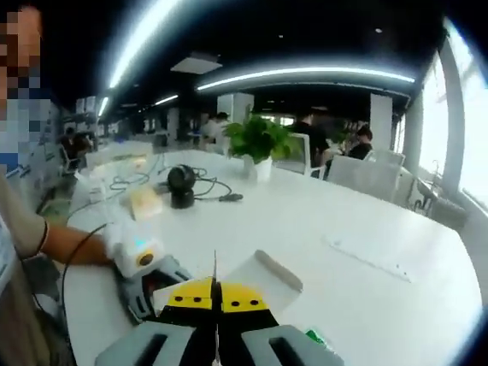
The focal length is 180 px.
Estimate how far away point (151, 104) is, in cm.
444.1
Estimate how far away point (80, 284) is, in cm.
24.6
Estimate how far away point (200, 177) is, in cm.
91.8
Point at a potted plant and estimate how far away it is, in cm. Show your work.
Pixel: (259, 140)
Edge pixels: (234, 123), (273, 158)
Size in pixels = √((273 - 234)² + (158 - 123)²) = 52 px
Actual size ≈ 24.1 cm
Depth = focal length · actual size / size in pixels = 180 · 24.1 / 52 = 83.4 cm
